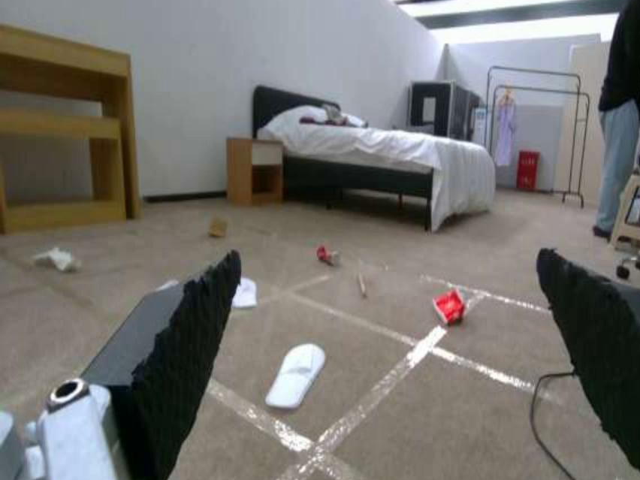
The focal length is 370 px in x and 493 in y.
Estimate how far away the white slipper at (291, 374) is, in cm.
99.4
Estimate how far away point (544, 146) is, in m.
6.326
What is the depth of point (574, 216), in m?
4.116
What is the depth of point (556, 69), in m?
6.283
